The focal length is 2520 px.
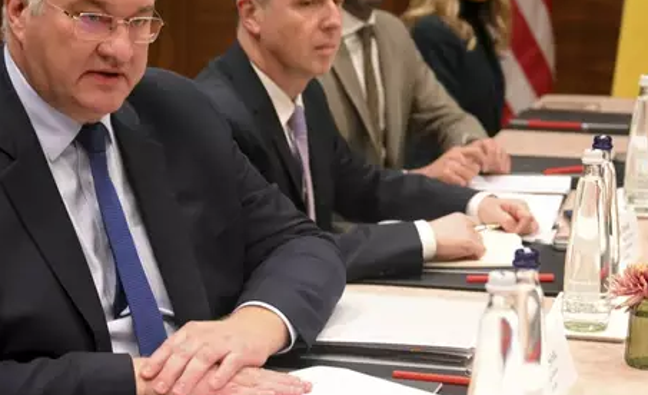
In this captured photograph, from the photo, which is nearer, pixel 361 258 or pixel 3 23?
pixel 3 23

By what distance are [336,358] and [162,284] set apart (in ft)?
1.35

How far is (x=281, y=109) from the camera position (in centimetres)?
563

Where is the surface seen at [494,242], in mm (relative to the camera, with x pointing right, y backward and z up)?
(340, -5047, -90)

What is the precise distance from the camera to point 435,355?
12.0 feet

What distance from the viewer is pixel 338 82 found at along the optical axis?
7208 mm

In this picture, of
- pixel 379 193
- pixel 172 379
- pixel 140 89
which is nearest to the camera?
pixel 172 379

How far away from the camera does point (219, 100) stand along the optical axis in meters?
5.34

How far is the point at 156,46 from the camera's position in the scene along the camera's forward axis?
1314cm

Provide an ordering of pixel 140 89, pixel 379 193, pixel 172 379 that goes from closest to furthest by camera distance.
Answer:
pixel 172 379 < pixel 140 89 < pixel 379 193

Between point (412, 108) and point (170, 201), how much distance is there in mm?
4148

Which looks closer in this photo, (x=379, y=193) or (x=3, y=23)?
(x=3, y=23)

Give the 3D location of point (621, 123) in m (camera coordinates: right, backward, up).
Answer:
(0.99, -8.41, 0.25)

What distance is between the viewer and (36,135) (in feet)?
12.2

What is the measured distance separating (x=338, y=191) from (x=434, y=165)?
34 centimetres

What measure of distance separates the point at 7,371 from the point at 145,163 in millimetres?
850

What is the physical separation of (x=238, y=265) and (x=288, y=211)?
0.19m

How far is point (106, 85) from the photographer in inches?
148

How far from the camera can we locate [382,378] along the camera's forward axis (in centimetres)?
349

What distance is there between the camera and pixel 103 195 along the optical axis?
3.83m

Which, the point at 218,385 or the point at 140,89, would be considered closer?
the point at 218,385

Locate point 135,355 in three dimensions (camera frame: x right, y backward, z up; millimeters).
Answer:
(-282, -3766, -236)

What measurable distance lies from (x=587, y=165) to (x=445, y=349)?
421 millimetres
